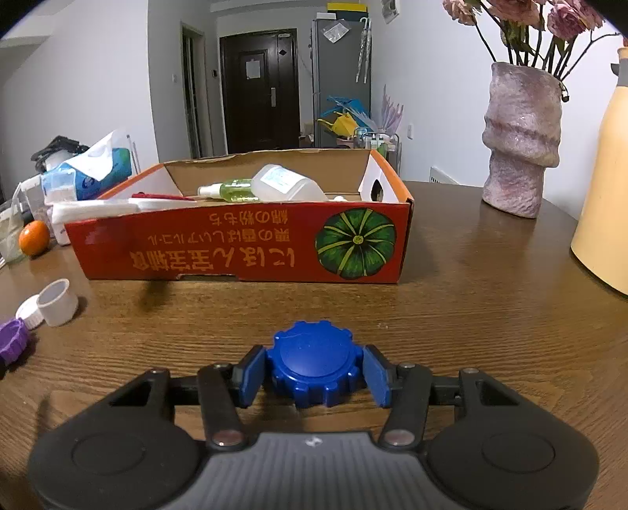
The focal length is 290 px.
What is the distance between the camera and the spot at (271, 341)?
=> 187 mm.
how far away is the spot at (271, 341) from the spot at (125, 157)
=> 414 mm.
quick q: the spot at (125, 157) farther from cam than the spot at (510, 296)? Reply YES or NO.
=> YES.
Estimate depth: the spot at (484, 352).
=> 169 mm.
depth from camera for the spot at (209, 127)
=> 3355 mm.
